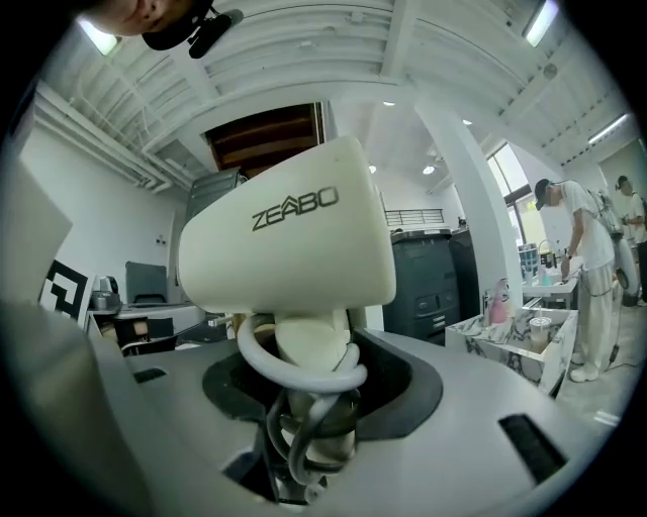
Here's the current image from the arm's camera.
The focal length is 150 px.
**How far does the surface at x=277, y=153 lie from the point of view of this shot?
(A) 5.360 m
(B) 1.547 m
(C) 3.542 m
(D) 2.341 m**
(B) 1.547 m

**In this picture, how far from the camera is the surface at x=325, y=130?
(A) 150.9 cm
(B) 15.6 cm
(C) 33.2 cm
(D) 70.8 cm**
(A) 150.9 cm

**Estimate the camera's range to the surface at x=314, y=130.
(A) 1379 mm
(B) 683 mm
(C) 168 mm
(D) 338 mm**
(A) 1379 mm

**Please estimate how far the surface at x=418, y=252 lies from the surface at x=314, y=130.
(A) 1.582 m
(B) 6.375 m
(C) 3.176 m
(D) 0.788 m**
(A) 1.582 m

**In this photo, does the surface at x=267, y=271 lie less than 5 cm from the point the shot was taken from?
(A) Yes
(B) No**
(B) No

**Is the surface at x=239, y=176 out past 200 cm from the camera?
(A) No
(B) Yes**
(A) No

